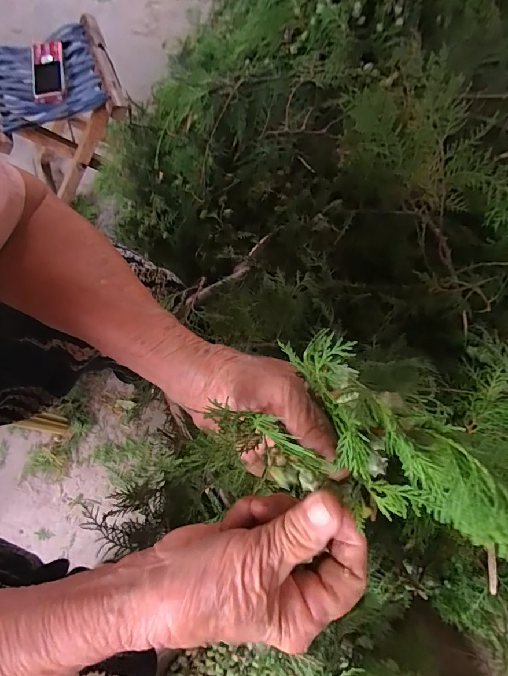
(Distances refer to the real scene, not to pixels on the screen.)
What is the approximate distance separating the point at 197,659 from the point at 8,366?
53.3 cm

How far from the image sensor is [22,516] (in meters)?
0.634

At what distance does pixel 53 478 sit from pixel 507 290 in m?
0.783

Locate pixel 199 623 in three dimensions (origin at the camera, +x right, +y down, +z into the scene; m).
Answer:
(-0.027, 0.138, 0.175)

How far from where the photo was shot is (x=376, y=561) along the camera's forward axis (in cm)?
53.7

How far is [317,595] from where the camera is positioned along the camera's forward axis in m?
0.190

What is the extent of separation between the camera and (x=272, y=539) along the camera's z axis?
18.8cm

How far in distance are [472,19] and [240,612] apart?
0.955 metres

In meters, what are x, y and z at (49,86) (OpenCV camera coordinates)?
(-0.361, -0.436, 0.687)

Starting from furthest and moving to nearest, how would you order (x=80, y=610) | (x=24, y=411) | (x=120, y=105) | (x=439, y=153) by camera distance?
(x=120, y=105) > (x=439, y=153) > (x=24, y=411) > (x=80, y=610)

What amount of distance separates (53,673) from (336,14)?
2.936 feet

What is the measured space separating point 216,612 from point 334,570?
67 mm

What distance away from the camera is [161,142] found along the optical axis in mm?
758

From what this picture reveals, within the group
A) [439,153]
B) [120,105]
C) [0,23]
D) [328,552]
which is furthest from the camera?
[0,23]

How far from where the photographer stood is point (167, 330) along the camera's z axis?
0.257 metres

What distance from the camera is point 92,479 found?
2.196ft

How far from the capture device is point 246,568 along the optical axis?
18.0cm

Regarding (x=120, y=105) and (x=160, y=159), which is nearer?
(x=120, y=105)

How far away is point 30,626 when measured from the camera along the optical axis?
0.179 m

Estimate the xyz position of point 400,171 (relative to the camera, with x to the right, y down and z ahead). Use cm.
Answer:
(18.7, -21.4, 55.2)

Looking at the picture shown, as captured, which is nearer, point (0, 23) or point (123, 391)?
point (123, 391)
